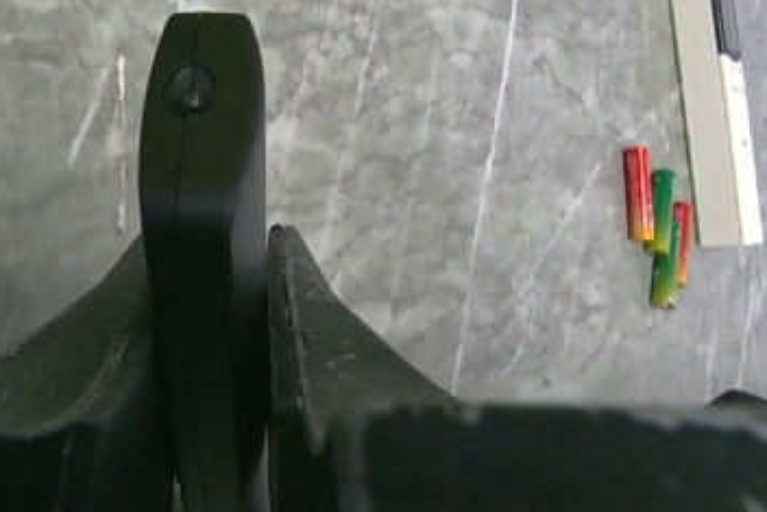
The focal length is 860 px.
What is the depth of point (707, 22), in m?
0.450
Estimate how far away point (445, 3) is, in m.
0.303
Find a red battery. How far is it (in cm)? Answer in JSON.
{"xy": [632, 157], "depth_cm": 39.1}
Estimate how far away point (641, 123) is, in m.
0.416
